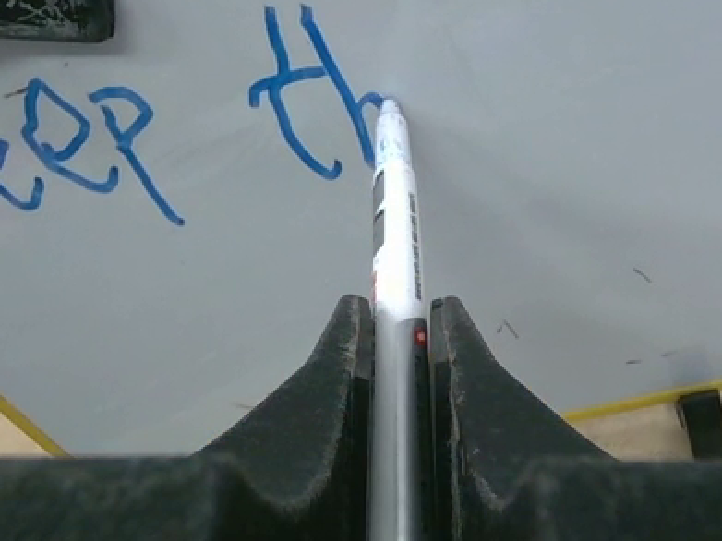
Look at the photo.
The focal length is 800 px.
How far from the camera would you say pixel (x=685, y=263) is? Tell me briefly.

It's about 23.2 cm away.

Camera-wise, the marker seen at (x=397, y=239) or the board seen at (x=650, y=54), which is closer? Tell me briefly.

The marker sits closer.

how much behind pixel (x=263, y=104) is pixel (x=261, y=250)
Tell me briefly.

Looks like 3.3 cm.

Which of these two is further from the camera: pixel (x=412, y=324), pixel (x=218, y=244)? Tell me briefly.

My answer is pixel (x=218, y=244).

